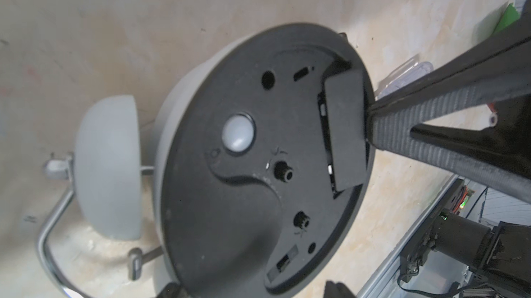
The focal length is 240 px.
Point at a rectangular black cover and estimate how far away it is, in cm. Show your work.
Position in the image: (343, 133)
Opposite edges: (342, 71), (351, 187)
Span in pixels = √((351 − 342)² + (187 − 71)²) = 116 px
Real span ≈ 5.2 cm
Distance = focal length × real span ÷ span in pixels = 240 × 5.2 ÷ 116 = 10.8 cm
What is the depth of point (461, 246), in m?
0.344
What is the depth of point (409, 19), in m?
0.212
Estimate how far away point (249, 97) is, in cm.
7.6
